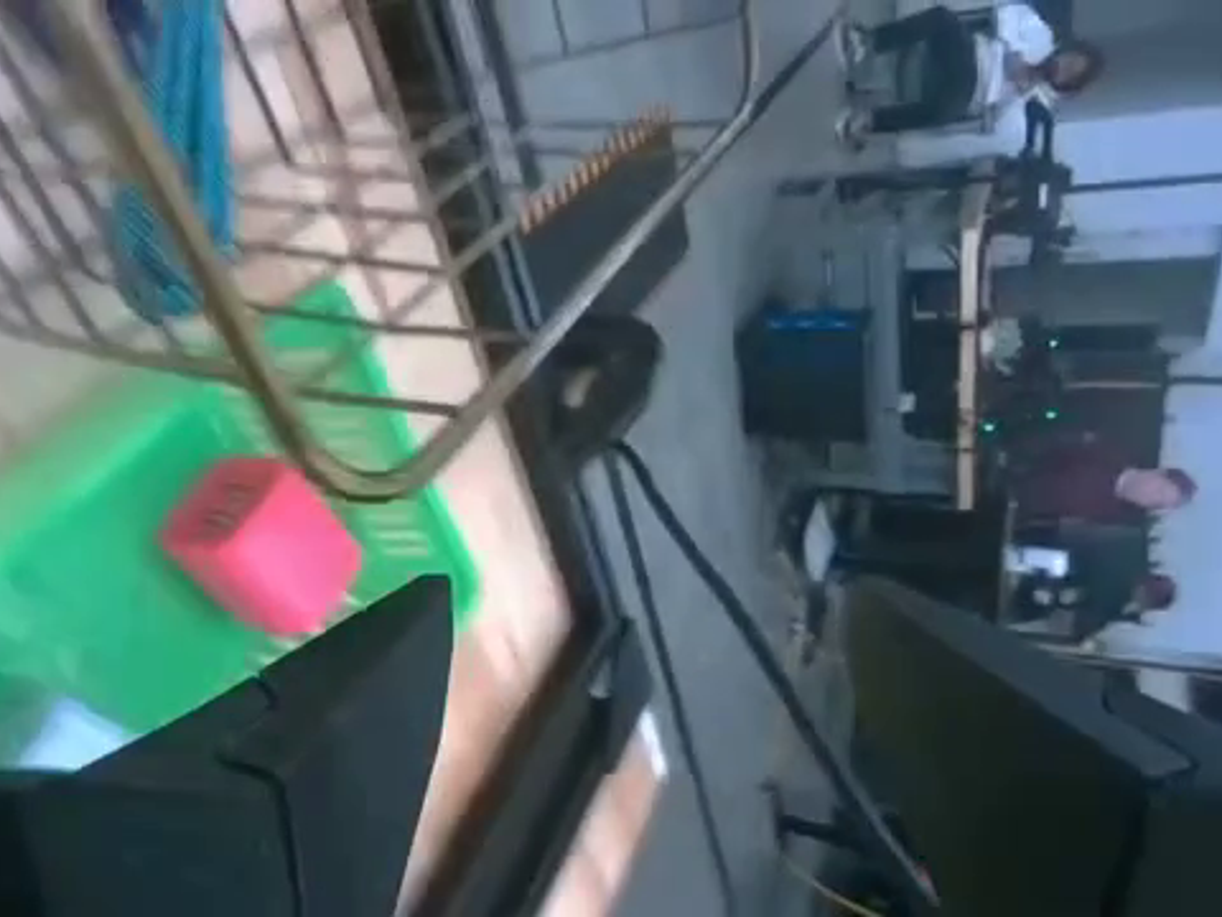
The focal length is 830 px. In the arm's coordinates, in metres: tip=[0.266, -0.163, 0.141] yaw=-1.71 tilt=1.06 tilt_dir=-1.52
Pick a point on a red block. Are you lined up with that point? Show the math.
Red block: pixel (255, 541)
Where the gripper would land if lowered vertically: (68, 486)
Offset right in the picture ≈ 0.040 m
Offset up in the picture ≈ -0.021 m
Picture right, in the arm's axes = (cos(yaw), sin(yaw)) = (cos(-1.71), sin(-1.71)) = (-0.139, -0.990)
Picture up, in the arm's axes = (-sin(yaw), cos(yaw)) = (0.990, -0.139)
Move = offset right × picture right + offset up × picture up = 0.040 × (-0.139, -0.990) + (-0.021) × (0.990, -0.139) = (-0.026, -0.037) m
Goal = tip + move = (0.266, -0.163) + (-0.026, -0.037) = (0.240, -0.200) m
Distance to move = √((-0.026)² + (-0.037)²) = 0.045 m
Lined up (within 0.02 m)? 0.045 ≥ 0.02, so no
